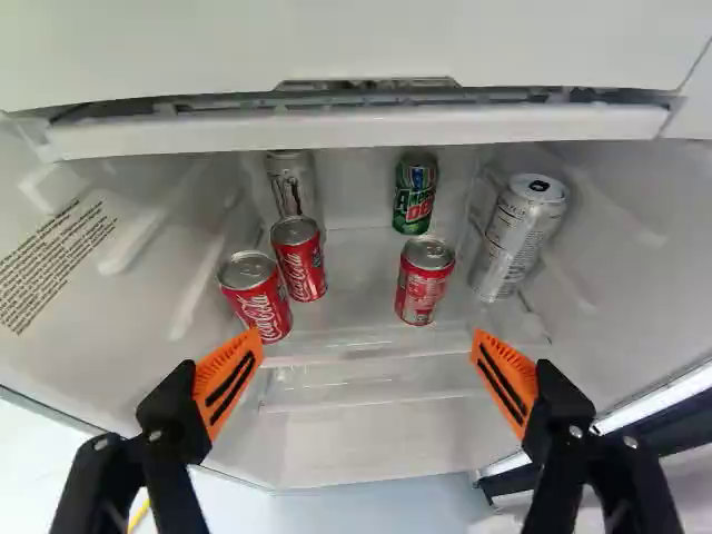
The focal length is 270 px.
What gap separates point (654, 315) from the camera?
203 mm

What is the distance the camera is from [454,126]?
0.461ft

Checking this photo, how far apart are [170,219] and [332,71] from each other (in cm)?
21.1

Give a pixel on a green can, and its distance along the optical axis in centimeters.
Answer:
[414,195], 39.8 centimeters

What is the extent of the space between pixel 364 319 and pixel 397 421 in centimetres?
25.0

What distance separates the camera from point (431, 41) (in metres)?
0.108

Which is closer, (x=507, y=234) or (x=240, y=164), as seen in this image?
(x=507, y=234)

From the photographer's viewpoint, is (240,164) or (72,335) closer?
(72,335)

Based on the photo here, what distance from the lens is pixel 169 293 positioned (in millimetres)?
234

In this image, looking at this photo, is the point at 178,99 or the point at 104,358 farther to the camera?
the point at 104,358

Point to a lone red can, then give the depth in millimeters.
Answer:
(425, 283), 275 millimeters

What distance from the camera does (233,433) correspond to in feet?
1.130

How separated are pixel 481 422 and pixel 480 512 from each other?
0.178 meters

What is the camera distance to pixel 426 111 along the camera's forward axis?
0.135 meters

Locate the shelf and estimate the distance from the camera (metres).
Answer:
[356,318], 0.564 metres

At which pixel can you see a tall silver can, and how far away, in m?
(518, 238), 0.279 m

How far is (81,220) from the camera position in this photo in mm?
158

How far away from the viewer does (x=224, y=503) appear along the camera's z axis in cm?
51.5

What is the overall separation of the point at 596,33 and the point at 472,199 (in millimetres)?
370

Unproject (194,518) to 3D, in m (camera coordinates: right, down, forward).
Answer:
(-0.052, 0.072, 0.077)

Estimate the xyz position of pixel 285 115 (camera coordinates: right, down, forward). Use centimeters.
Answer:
(-4.2, -8.2, 13.2)

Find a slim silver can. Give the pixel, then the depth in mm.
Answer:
[293,185], 344 mm
